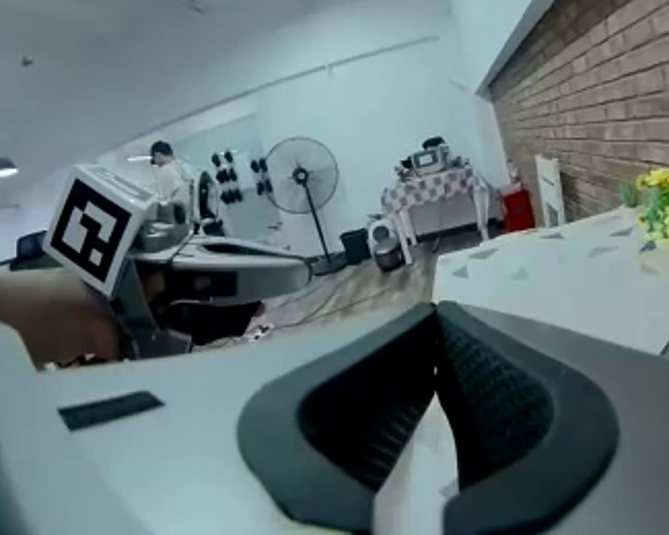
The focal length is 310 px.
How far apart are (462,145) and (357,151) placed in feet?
3.738

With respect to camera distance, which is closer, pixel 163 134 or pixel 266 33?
pixel 266 33

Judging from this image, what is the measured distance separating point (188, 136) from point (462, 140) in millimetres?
3504

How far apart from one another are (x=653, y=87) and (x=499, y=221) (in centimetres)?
245.5

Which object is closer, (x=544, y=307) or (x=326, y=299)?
(x=544, y=307)

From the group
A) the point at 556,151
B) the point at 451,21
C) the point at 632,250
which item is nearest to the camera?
the point at 632,250

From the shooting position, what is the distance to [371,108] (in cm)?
297.2

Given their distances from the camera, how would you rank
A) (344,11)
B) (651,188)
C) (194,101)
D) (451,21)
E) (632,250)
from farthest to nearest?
(194,101) → (344,11) → (451,21) → (632,250) → (651,188)

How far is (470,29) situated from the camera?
1609 mm

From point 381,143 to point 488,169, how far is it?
1179mm

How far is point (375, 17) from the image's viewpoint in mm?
2542

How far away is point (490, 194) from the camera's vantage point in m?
2.518

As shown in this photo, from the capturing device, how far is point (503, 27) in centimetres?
91.9

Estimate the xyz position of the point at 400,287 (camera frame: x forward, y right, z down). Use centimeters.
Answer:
(261.3, 52.8, 17.3)

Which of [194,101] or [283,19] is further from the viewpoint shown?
[194,101]

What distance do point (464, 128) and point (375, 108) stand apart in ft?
3.200

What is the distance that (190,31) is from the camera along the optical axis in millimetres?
3339

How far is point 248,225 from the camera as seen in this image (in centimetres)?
417.8

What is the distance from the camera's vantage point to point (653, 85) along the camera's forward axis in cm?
35.6

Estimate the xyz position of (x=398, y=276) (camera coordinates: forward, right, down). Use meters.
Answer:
(2.829, 0.557, 0.095)

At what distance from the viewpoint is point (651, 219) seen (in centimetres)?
36.8

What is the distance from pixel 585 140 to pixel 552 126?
0.372 meters

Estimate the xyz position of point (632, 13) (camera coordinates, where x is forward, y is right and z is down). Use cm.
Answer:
(30.7, 63.1, -52.1)
